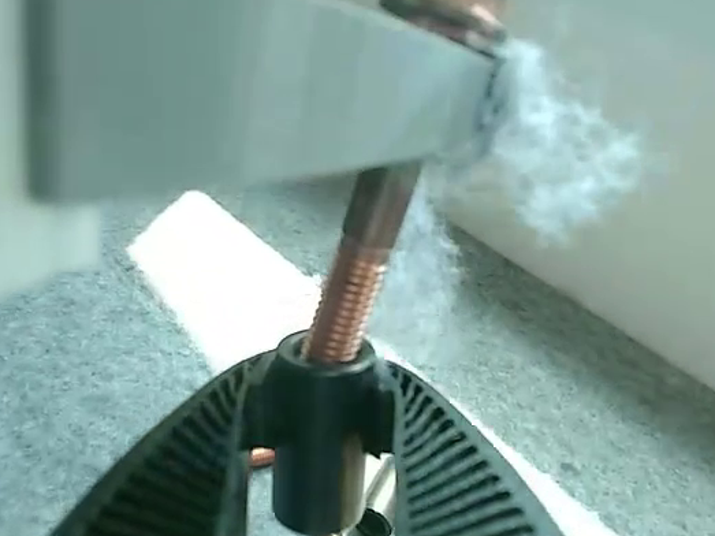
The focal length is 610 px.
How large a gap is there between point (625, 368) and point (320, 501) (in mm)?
373

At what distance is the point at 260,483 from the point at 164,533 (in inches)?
7.96

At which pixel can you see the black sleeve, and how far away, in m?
(316, 457), 0.116 m

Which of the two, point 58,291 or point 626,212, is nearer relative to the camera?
point 58,291

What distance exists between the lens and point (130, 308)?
344 mm

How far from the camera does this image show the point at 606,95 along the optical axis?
1.474ft

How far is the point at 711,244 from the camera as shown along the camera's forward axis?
16.75 inches

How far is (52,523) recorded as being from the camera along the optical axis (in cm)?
23.3

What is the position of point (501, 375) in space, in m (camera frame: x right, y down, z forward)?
(0.090, 0.067, 0.387)

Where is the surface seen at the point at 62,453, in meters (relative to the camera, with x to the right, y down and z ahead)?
(-0.122, 0.077, 0.258)

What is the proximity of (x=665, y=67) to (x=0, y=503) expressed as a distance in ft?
1.48

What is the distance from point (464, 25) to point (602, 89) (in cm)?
40.6

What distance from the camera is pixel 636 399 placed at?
1.332 ft

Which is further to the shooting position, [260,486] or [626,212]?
[626,212]

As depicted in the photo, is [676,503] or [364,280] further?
[676,503]

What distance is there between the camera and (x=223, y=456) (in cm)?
9.5

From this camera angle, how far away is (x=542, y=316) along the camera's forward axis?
1.524 feet

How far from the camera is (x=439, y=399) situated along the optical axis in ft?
0.36
